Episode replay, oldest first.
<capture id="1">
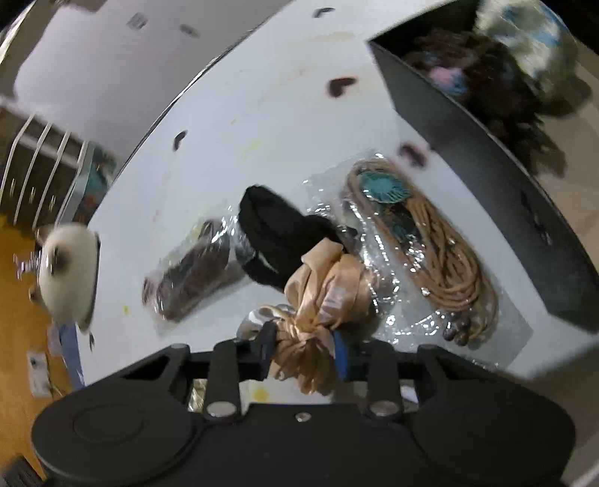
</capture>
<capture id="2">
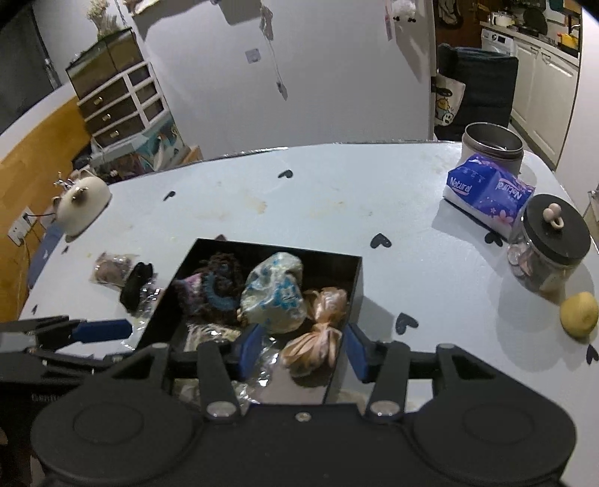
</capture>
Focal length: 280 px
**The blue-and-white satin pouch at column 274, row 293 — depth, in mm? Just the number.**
252

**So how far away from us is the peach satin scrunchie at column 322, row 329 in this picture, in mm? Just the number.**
251

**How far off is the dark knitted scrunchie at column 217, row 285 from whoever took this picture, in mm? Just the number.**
286

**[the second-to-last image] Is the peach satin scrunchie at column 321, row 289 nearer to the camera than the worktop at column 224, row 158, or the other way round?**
peach satin scrunchie

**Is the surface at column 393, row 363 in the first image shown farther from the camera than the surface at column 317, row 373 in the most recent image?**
nope

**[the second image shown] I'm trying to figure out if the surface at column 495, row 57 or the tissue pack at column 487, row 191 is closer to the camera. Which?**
tissue pack at column 487, row 191

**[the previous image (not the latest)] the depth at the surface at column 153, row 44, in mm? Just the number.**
616

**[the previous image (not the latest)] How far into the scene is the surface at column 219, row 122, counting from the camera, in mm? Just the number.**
281

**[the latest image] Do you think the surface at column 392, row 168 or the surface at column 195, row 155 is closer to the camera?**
surface at column 392, row 168

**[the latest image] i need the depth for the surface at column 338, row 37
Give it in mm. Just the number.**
759

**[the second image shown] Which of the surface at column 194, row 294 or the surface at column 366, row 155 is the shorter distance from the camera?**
surface at column 194, row 294

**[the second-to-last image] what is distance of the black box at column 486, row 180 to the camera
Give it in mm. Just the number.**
113

